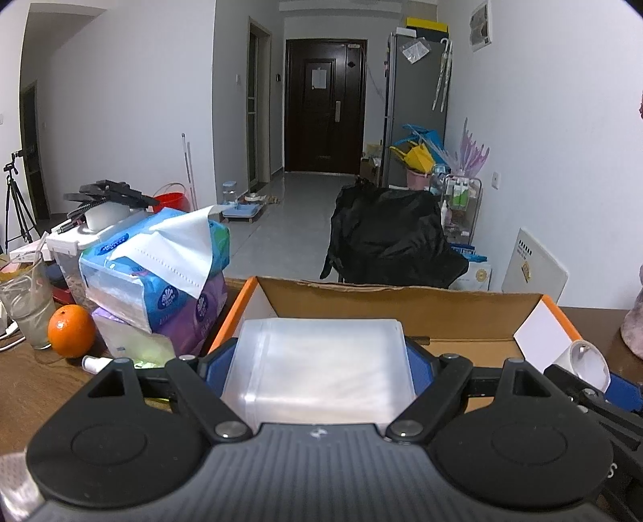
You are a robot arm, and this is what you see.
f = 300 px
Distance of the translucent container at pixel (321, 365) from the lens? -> Around 0.12 metres.
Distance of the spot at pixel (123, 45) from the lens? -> Around 1.76 metres.
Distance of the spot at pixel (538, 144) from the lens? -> Around 0.95 metres.
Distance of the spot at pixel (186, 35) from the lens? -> Around 1.76 metres.
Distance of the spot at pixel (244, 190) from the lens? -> Around 3.13 metres.
